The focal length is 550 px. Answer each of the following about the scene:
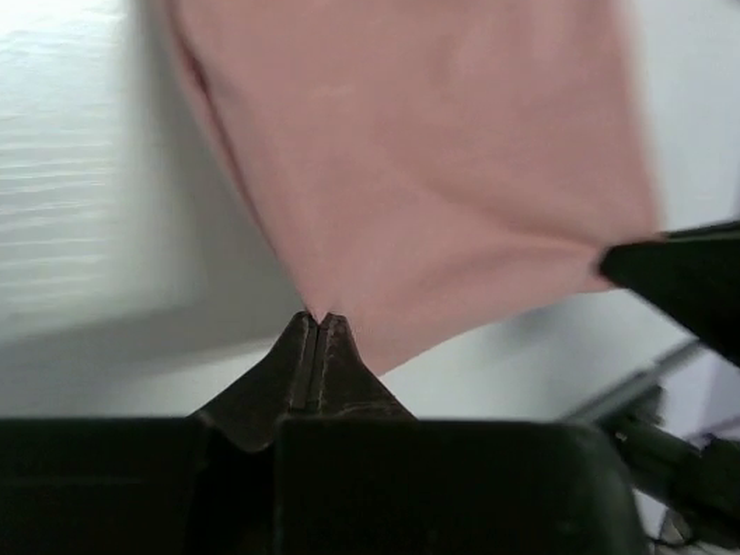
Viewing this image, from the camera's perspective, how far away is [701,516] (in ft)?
1.53

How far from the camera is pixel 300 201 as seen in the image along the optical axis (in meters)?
0.21

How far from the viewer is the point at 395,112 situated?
234 millimetres

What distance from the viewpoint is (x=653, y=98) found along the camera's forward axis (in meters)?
0.42

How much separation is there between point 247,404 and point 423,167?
18.2 centimetres

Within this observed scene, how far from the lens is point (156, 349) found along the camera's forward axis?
200 millimetres

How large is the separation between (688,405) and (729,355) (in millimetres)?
520

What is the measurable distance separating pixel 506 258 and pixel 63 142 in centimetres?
19.5

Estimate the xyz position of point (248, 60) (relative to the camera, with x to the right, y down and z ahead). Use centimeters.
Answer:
(-4.2, -7.6, 18.9)

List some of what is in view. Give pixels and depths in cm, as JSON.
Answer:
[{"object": "pink cloth", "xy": [422, 133], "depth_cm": 24.5}]

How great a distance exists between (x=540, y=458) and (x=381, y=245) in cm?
20.7

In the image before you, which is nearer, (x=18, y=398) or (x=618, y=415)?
(x=18, y=398)

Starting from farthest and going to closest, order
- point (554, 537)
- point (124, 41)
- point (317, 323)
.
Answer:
point (124, 41) → point (317, 323) → point (554, 537)

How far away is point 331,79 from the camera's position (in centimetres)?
21.2

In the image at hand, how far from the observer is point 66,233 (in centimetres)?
16.8

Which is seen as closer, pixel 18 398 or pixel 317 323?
pixel 317 323

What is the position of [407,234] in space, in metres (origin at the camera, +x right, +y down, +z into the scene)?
(0.016, -0.019, 0.245)

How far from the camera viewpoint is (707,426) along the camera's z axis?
2.514 feet
